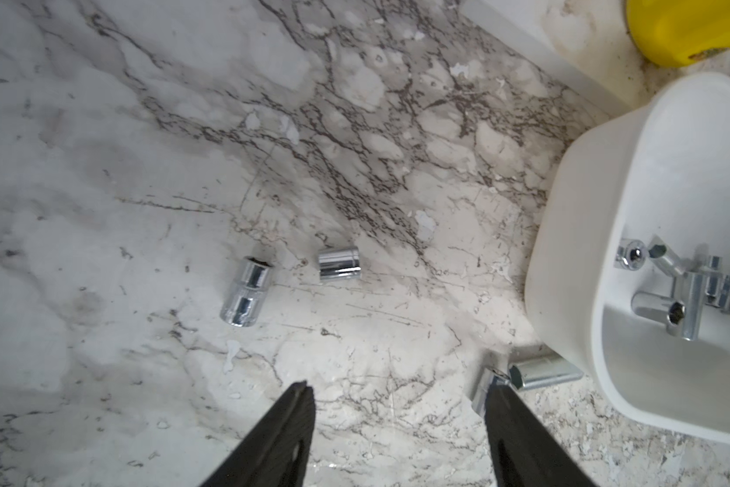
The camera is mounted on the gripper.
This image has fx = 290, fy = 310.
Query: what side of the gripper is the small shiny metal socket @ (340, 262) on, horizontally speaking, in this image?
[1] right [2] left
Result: [2] left
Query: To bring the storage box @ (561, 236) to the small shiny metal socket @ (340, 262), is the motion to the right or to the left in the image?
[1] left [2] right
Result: [1] left
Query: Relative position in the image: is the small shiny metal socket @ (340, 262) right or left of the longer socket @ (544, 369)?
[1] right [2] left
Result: [2] left
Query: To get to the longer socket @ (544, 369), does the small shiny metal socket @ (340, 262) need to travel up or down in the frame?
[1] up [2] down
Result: [2] down
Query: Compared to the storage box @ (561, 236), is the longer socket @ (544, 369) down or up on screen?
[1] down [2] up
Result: [1] down
